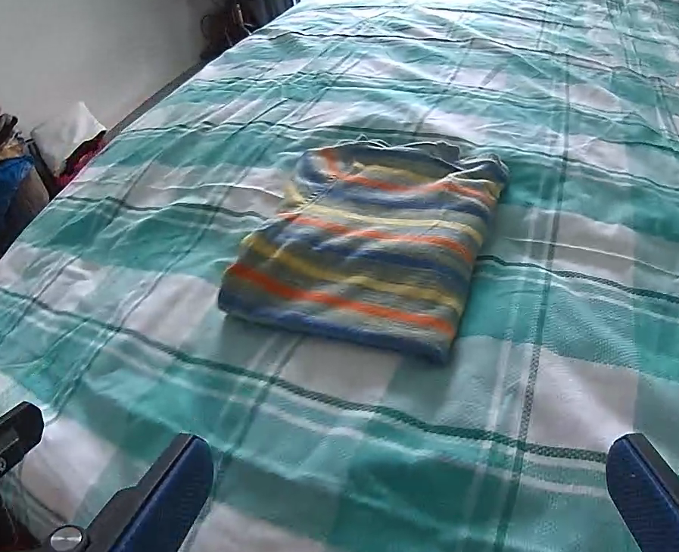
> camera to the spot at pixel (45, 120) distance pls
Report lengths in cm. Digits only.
164.0
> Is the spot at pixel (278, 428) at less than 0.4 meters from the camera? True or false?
true
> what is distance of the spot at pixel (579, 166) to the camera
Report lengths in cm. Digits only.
45.1
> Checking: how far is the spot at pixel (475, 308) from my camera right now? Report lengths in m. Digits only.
0.343
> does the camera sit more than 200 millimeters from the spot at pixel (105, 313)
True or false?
true
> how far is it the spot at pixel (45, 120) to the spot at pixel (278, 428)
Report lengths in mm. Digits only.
1996
